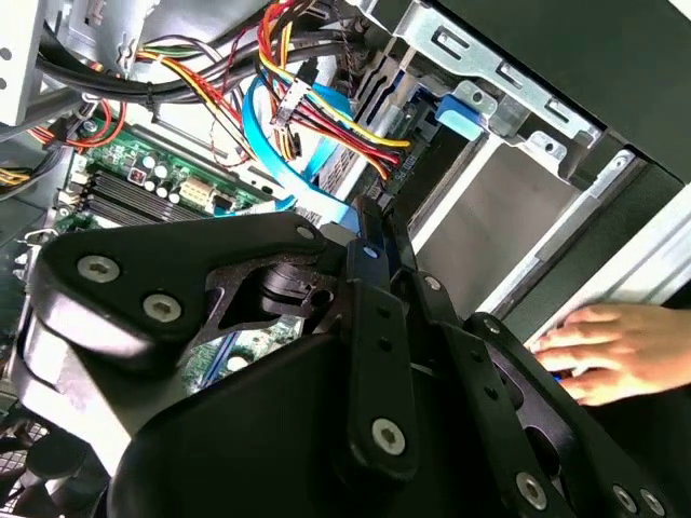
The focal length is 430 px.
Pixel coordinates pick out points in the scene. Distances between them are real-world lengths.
<question>What's the spatial distance between the spot at pixel (585, 103) and the spot at pixel (243, 203)?</question>
<answer>roughly 23.7 centimeters</answer>
<question>How far away from the viewer does the spot at pixel (501, 31) sit?</question>
<answer>roughly 12.8 centimeters</answer>
<question>How far away does the spot at pixel (584, 314) sit from the point where this was shot?</question>
<answer>roughly 39.9 centimeters</answer>
<question>Depth of the spot at pixel (243, 203) from the viewer?</question>
<answer>roughly 31.9 centimeters</answer>
<question>What's the distance from my viewpoint to the spot at pixel (585, 103)?</question>
<answer>roughly 14.0 centimeters</answer>
